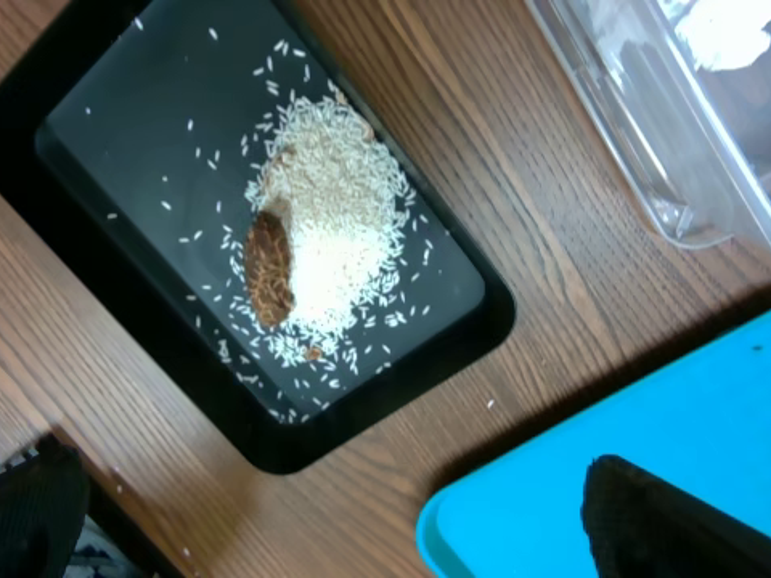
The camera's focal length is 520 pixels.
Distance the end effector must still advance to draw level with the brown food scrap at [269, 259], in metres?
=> The brown food scrap at [269, 259]: 0.199 metres.
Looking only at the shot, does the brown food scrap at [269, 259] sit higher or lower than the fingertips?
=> In the shot, the brown food scrap at [269, 259] appears higher than the fingertips.
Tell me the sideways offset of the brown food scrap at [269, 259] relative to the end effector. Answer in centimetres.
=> 3.8 centimetres left, roughly.
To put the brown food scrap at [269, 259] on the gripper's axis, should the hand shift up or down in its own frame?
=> Move the gripper down.
